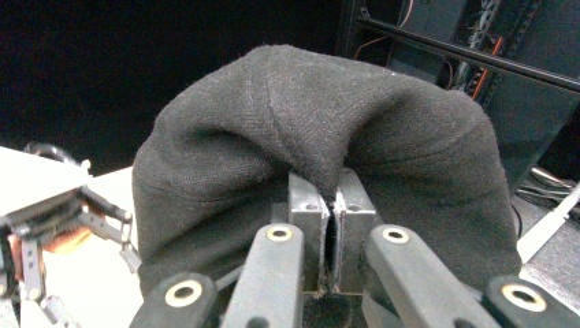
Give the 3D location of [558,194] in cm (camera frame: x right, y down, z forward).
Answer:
(147.1, 16.9, 161.3)

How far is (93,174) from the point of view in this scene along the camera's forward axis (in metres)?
1.08

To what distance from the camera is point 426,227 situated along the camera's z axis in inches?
4.36

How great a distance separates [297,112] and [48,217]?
0.923 ft

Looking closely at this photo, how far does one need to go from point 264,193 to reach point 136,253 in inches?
9.54

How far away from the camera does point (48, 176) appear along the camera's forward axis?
24.2 cm

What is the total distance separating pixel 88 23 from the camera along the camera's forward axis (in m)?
0.83

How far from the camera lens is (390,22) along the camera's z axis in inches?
52.73

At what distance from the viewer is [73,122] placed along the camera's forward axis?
3.110ft

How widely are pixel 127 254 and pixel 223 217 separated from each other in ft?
0.75

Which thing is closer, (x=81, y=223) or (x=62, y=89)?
(x=81, y=223)

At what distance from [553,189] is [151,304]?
2253mm

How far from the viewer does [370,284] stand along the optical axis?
7.5 cm

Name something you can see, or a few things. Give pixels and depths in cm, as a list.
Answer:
- hat [307,115]: 8.6 cm

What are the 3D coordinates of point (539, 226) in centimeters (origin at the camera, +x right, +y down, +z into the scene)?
(118.4, 29.6, 139.6)

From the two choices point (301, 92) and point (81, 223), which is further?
point (81, 223)

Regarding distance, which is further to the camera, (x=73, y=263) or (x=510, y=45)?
(x=510, y=45)

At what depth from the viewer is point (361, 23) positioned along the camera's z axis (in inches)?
54.30
